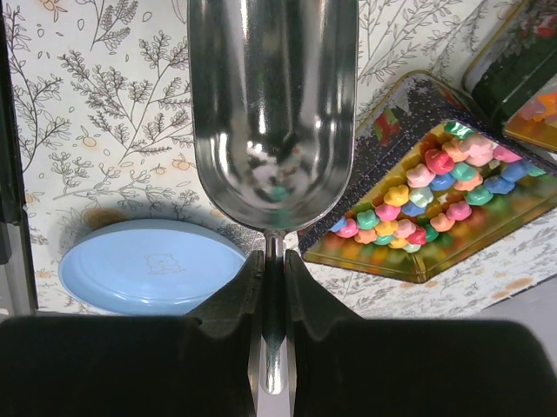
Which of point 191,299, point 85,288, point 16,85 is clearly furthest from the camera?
point 191,299

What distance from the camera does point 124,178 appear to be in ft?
0.926

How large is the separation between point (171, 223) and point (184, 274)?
0.115 metres

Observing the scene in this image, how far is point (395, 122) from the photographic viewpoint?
0.748 feet

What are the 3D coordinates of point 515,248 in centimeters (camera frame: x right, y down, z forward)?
(31.4, 4.7, 44.8)

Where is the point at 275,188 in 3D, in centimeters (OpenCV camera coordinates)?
(-0.1, -0.9, 12.5)

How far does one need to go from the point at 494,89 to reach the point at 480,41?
0.114 ft

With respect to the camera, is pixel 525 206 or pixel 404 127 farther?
pixel 525 206

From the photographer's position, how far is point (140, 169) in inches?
10.88

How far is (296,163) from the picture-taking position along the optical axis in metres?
0.123

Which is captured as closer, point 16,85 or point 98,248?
point 16,85

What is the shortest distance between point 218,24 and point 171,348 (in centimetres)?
10.3

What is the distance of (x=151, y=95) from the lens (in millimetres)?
226

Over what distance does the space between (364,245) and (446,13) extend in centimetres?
23.0

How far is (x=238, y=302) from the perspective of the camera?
86mm

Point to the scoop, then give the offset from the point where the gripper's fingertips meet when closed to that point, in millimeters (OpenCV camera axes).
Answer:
(271, 114), offset (-1, -52, -34)

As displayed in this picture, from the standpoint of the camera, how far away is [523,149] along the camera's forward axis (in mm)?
232

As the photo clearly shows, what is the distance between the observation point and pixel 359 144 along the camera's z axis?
0.258 meters
